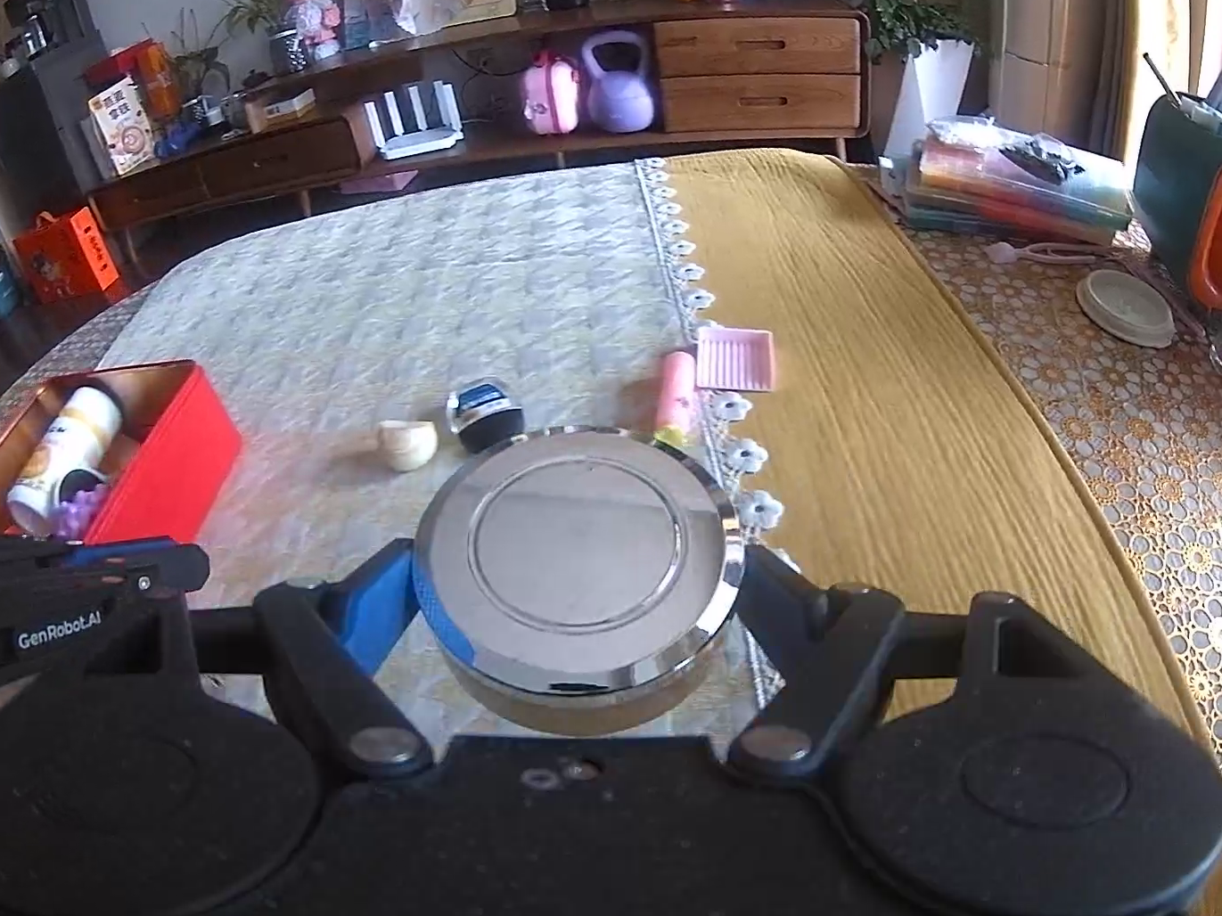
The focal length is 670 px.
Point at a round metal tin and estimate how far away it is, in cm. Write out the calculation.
Pixel: (578, 556)
Edges: (416, 562), (742, 566)
Size in the image = sqrt((742 - 416)^2 + (566 - 562)^2) = 326 px
Physical size ≈ 5.7 cm
Distance from the camera = focal length * physical size / size in the image = 670 * 5.7 / 326 = 11.7 cm
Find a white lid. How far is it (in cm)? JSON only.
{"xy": [1113, 299], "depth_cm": 35.8}
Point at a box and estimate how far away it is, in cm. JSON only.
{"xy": [63, 255], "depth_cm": 181.4}
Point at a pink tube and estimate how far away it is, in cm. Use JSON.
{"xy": [677, 372], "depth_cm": 34.4}
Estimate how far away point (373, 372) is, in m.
0.41
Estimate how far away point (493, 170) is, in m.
1.85
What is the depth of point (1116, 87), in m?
1.02
